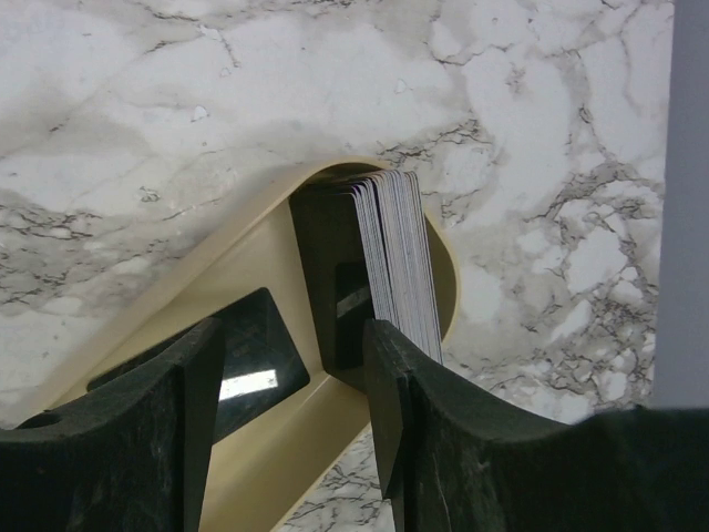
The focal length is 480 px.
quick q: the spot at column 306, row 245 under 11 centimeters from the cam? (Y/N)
N.
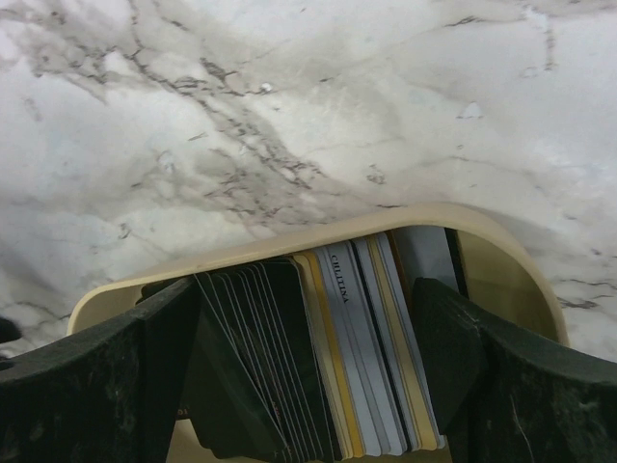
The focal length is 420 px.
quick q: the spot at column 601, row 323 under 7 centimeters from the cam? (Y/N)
N.
